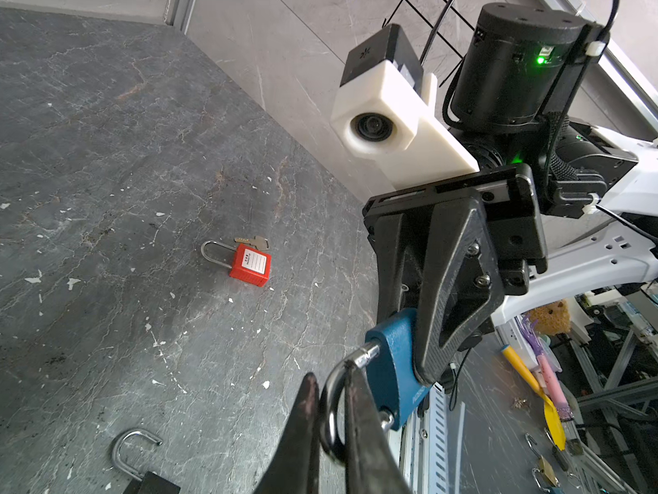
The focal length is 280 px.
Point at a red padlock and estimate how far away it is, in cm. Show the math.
Location: (250, 264)
Edges: (229, 275), (242, 243)
Apparent size = √((242 − 229)² + (275 − 243)²) = 35 px
Actual size ≈ 4.1 cm
Depth = focal length × actual size / apparent size = 280 × 4.1 / 35 = 32.8 cm
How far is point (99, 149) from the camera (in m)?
0.34
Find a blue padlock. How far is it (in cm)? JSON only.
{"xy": [400, 393], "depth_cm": 11.2}
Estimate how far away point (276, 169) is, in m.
0.54
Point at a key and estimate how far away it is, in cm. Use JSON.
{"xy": [259, 240], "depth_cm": 41.2}
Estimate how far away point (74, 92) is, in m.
0.36
